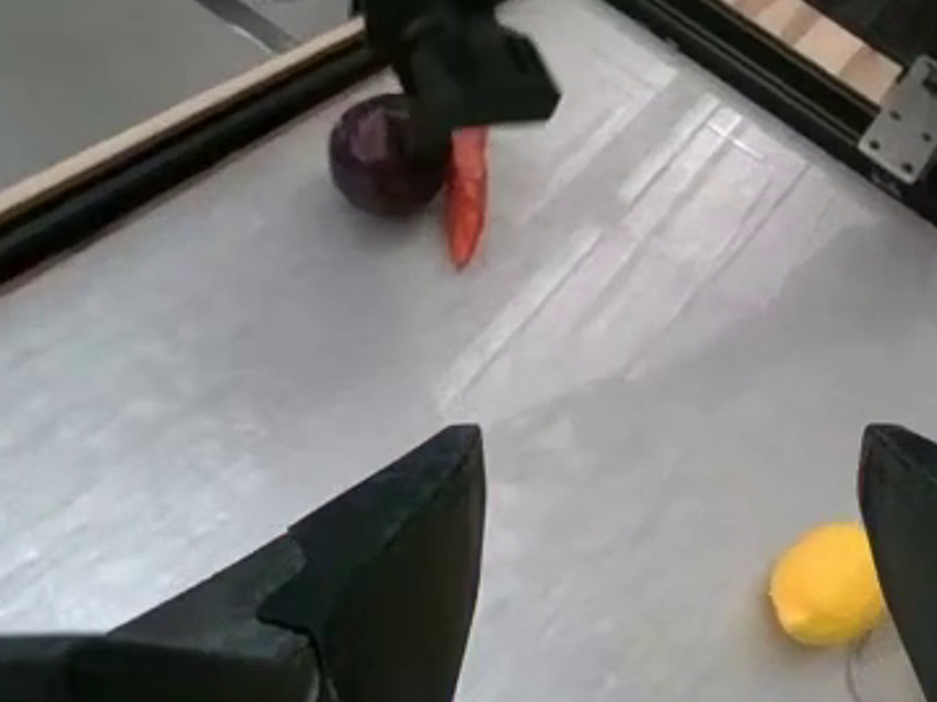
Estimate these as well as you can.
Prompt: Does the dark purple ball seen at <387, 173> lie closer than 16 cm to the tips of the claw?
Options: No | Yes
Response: No

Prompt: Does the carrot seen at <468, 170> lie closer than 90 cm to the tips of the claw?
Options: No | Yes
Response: Yes

